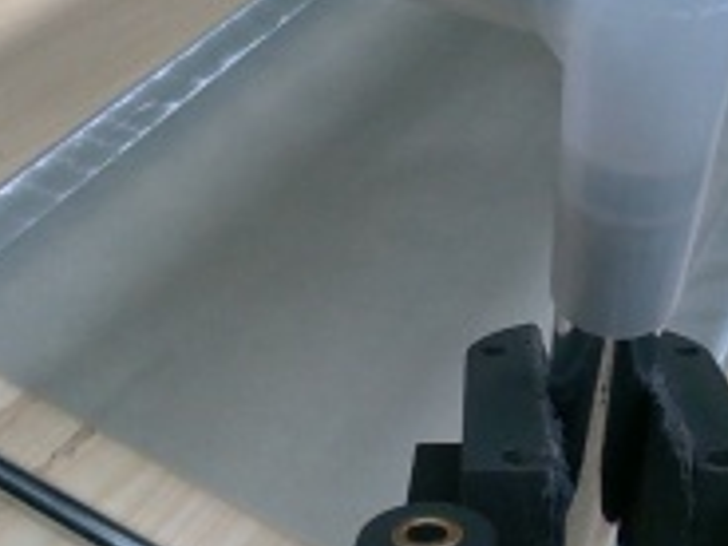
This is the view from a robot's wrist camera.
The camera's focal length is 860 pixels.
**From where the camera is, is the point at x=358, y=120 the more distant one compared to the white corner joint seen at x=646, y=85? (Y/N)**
Y

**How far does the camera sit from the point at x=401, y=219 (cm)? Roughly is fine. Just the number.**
33

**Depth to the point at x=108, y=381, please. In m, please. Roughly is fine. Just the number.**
0.30

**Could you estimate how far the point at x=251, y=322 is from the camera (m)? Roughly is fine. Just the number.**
0.31

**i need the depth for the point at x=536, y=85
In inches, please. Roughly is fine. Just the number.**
15

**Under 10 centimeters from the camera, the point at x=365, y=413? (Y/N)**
N

